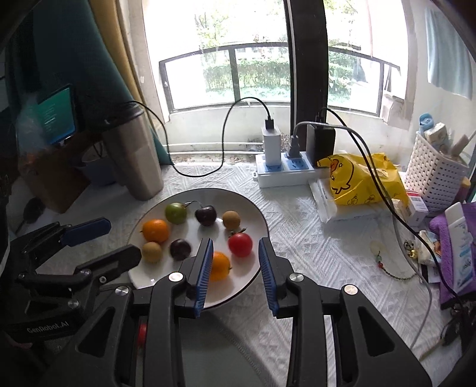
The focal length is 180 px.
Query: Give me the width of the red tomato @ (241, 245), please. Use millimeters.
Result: 27 mm
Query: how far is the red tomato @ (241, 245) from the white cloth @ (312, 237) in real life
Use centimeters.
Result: 9.4 cm
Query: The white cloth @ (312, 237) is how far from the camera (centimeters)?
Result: 21.4 cm
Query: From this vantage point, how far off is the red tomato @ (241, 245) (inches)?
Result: 7.6 in
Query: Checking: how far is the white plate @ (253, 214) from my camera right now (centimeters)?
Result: 22.7 cm
